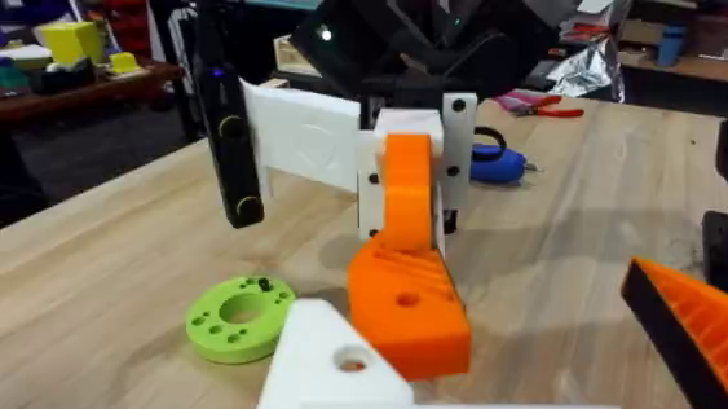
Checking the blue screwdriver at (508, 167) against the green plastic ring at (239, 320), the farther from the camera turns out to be the blue screwdriver.
